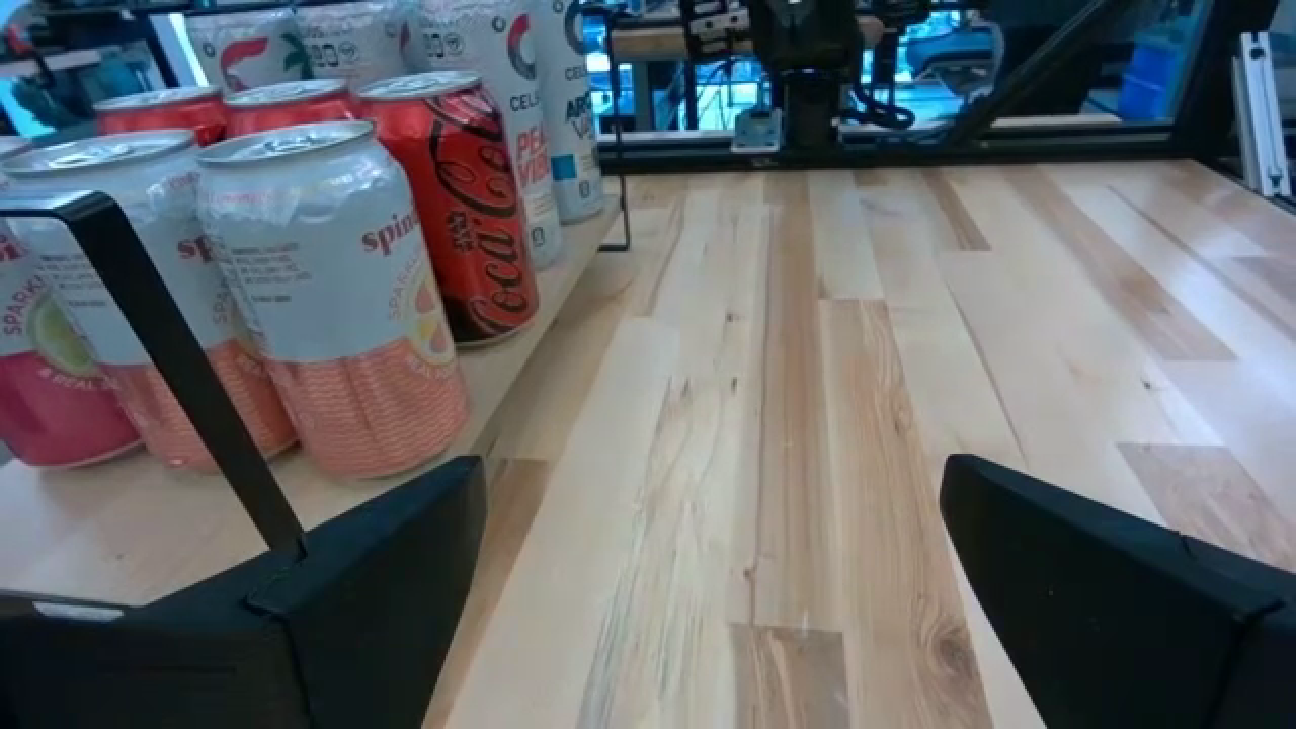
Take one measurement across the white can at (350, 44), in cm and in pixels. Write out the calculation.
True size ≈ 4.9 cm
Endpoints: (307, 49), (400, 40)
Size in the image = √((400 − 307)² + (49 − 40)²) = 93 px
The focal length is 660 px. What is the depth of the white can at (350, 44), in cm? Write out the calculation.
Depth = focal length × true size ÷ size in the image = 660 × 4.9 ÷ 93 = 34.8 cm
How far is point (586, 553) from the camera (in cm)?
28.9
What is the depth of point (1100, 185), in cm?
61.3
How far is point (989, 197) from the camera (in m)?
0.609
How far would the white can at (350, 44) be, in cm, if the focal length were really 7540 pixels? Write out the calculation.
Depth = focal length × true size ÷ size in the image = 7540 × 4.9 ÷ 93 = 397.3 cm
